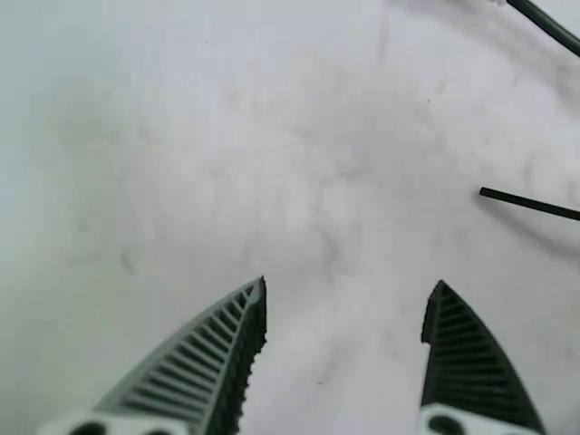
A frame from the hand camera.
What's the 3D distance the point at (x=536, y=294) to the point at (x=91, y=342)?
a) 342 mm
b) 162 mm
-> b) 162 mm
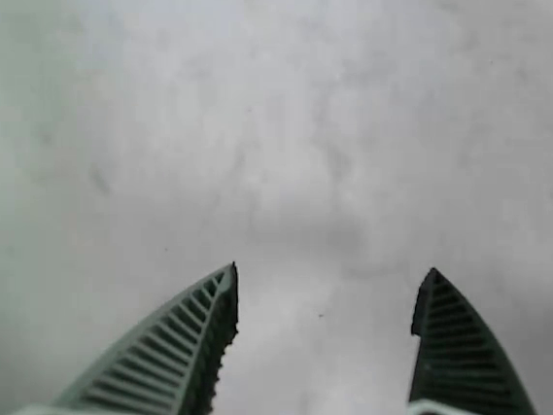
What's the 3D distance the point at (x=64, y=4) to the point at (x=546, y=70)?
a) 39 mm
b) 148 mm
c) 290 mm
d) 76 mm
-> b) 148 mm
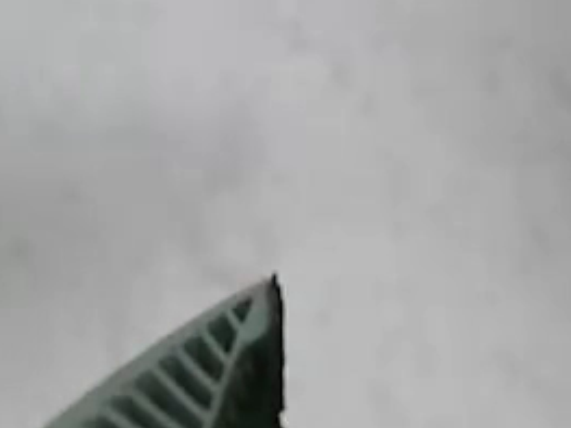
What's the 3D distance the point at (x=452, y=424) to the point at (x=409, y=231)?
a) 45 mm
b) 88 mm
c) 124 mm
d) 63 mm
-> a) 45 mm
